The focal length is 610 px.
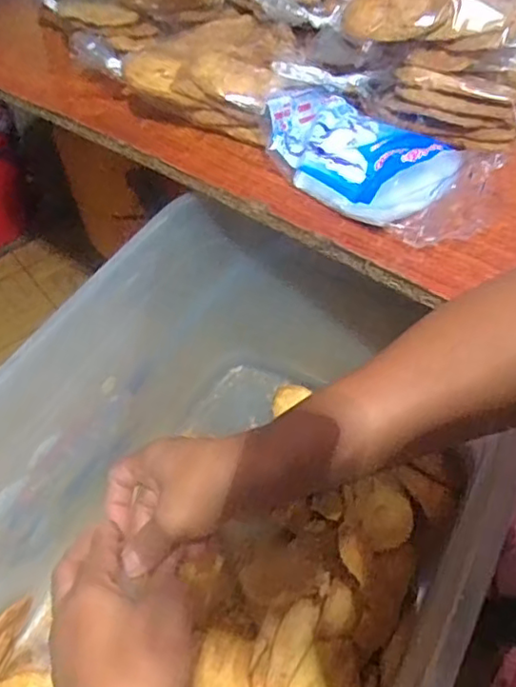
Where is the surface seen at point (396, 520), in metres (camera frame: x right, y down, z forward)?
(0.117, 0.148, 0.532)

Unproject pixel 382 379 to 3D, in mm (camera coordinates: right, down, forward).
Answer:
(69, 19, 341)

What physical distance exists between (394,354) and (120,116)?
0.366 metres

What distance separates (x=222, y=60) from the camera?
504 millimetres

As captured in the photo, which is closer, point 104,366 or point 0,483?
point 0,483

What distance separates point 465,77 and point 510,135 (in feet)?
0.194

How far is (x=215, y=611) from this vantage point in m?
0.544

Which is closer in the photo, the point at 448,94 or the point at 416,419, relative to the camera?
the point at 416,419

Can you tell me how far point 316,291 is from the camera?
55.1 centimetres

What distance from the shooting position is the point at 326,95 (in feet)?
1.651

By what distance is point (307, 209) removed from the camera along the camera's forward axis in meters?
0.454

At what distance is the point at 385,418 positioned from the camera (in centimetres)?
33.8

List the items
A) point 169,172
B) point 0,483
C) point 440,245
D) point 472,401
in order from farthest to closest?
1. point 169,172
2. point 0,483
3. point 440,245
4. point 472,401

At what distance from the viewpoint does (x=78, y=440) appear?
516 millimetres

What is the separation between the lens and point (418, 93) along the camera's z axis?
0.462 metres

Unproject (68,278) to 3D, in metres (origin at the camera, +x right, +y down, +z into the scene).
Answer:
(-0.439, -0.153, 1.405)

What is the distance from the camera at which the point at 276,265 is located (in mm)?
548

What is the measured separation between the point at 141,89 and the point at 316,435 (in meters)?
0.345

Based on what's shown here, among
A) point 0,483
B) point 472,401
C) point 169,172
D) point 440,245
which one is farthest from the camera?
point 169,172

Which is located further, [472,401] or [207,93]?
[207,93]

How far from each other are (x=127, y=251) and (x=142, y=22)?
0.878 ft

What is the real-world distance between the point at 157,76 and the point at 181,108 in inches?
1.37

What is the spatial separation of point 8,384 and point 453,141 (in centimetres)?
38.5
